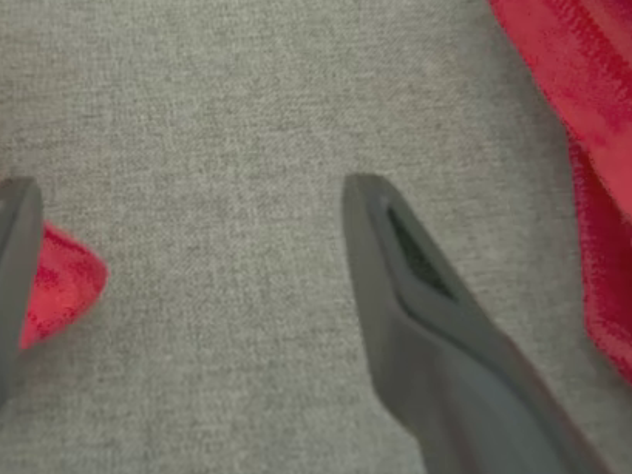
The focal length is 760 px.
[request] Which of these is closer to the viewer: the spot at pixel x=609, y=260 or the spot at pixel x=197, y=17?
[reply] the spot at pixel x=609, y=260
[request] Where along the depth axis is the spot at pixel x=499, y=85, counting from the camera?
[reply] 7.5 in
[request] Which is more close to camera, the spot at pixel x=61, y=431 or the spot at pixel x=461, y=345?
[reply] the spot at pixel x=461, y=345
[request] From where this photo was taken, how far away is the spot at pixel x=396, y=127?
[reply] 7.1 in
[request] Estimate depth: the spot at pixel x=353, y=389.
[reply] 5.9 in
